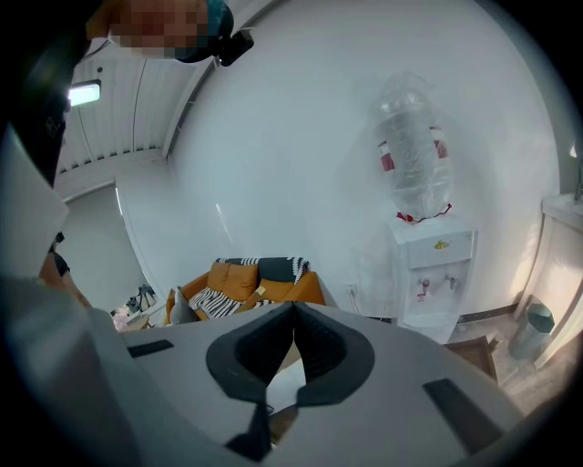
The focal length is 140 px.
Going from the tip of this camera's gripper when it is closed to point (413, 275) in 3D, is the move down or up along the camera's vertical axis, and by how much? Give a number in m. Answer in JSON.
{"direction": "down", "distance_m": 0.093}

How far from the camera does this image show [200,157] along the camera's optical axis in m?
1.336

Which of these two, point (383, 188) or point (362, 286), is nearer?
point (383, 188)

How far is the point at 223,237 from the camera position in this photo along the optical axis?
1.575m

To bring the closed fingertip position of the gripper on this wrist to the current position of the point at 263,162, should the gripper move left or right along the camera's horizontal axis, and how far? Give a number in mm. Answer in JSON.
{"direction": "left", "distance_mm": 205}

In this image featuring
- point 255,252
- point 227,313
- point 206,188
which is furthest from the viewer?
point 206,188

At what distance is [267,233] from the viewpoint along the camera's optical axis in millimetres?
1130

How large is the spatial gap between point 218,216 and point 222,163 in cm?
61.4

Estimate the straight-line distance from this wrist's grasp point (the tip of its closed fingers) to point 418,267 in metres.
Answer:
0.499

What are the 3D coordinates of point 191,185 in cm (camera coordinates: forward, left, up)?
(166.5, 146.8, 70.6)

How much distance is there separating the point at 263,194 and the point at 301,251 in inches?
20.14

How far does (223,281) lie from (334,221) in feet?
4.540

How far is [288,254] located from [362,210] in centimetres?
64.1

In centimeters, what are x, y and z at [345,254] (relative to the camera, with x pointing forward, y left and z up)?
(81.8, -32.6, -12.8)

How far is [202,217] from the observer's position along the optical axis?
174.6 cm

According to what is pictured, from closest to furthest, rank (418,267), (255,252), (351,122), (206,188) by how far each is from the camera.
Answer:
(418,267) → (351,122) → (255,252) → (206,188)

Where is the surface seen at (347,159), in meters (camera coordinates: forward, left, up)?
(0.623, -0.276, 0.383)

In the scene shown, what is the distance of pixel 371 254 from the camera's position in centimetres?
72.3

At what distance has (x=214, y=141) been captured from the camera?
112.7 cm

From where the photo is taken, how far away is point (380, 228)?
2.142ft

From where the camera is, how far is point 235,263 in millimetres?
1509

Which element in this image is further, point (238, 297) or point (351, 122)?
point (238, 297)

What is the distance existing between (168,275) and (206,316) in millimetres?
1409

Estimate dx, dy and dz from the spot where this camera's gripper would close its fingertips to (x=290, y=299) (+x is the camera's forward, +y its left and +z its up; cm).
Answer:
(66.6, 1.2, -33.5)

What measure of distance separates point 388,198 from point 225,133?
1.383 m

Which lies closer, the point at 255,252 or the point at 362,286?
the point at 362,286

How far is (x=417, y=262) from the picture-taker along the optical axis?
0.356m
